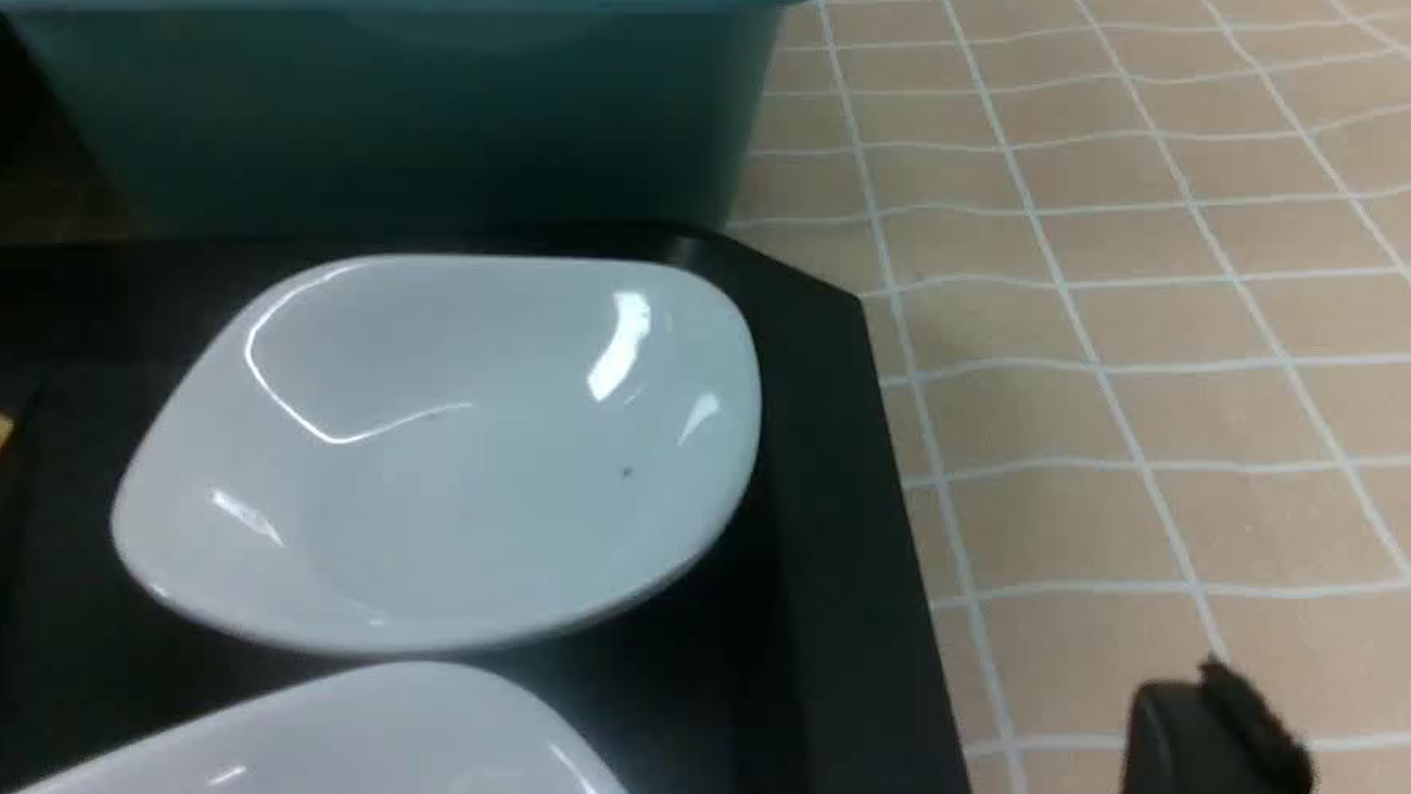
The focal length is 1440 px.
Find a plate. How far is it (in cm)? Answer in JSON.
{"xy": [442, 464], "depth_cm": 34.5}
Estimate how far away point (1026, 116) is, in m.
0.494
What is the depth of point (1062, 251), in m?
0.428
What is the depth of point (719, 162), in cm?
40.6
